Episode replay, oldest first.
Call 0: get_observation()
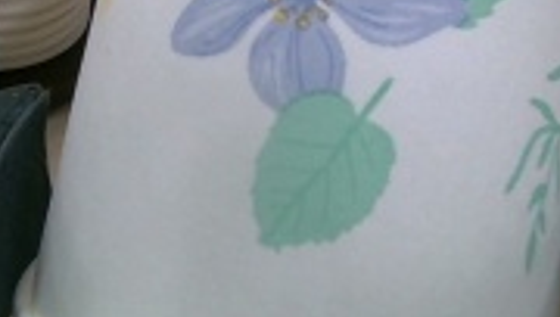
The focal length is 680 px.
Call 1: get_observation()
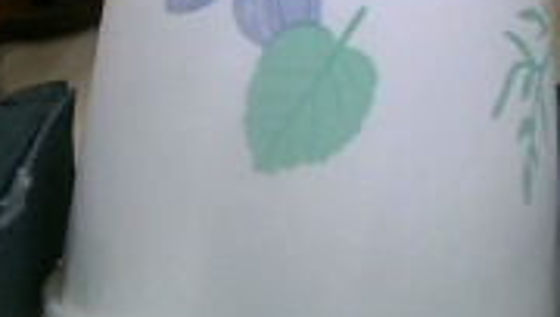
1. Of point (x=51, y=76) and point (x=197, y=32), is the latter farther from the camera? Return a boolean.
False
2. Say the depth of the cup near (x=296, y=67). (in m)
Approximately 0.058 m
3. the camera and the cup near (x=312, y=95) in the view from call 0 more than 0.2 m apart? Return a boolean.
False
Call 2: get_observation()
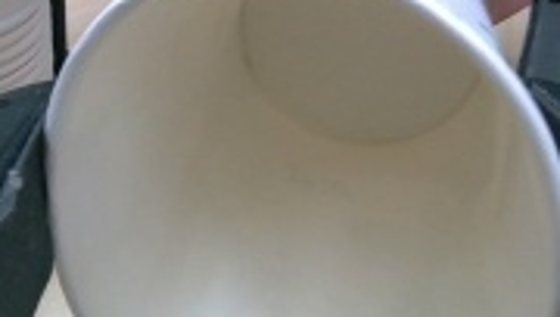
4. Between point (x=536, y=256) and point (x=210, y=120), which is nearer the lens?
Point (x=536, y=256)
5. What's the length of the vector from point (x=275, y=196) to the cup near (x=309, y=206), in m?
Approximately 0.006 m
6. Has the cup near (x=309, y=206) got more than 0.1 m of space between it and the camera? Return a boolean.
True
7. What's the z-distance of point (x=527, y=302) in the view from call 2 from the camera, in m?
Approximately 0.086 m
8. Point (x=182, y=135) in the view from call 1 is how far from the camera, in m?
Approximately 0.060 m
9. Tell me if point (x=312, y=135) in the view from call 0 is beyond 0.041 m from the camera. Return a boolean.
True
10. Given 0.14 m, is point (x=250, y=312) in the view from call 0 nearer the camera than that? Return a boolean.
True
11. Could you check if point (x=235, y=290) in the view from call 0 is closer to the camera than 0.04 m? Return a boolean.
False
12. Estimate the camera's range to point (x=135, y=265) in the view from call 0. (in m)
Approximately 0.069 m
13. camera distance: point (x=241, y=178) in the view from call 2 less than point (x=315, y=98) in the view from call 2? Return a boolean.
True
